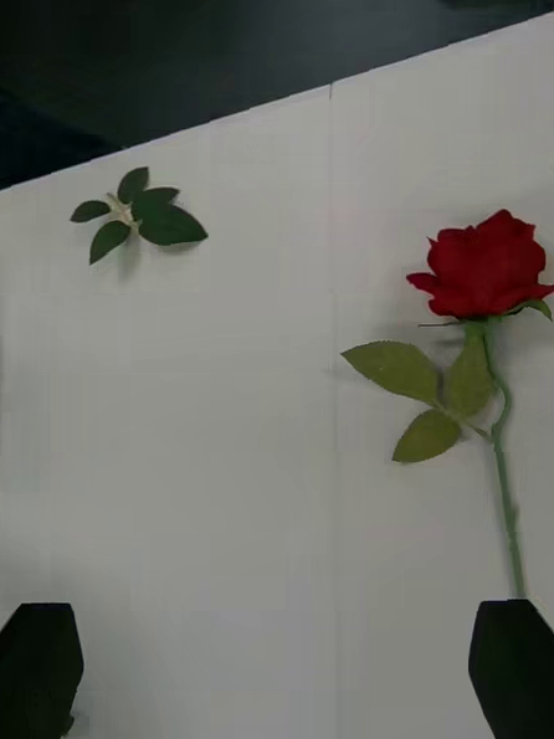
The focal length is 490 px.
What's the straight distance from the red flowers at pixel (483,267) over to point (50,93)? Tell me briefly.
That's roughly 190.7 cm.
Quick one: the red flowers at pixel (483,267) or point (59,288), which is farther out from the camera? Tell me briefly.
The farther one is point (59,288).
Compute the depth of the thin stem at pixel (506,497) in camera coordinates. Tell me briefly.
The thin stem at pixel (506,497) sits about 34.0 cm away.
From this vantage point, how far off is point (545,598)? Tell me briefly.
Roughly 32.8 cm.
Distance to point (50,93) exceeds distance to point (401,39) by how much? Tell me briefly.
51.9 cm more distance.
